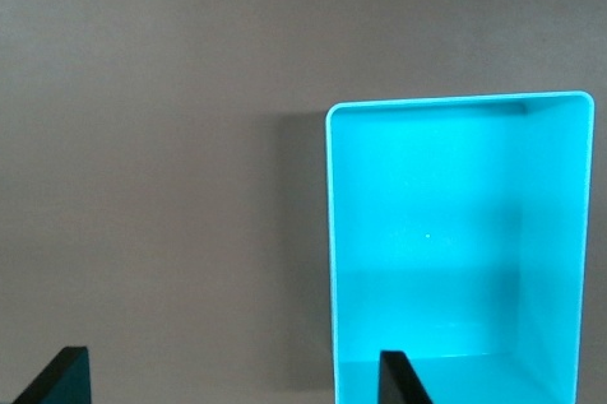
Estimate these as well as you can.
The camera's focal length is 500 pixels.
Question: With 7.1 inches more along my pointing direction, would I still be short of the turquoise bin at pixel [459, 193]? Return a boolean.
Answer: true

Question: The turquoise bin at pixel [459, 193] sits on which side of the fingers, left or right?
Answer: Easy: right.

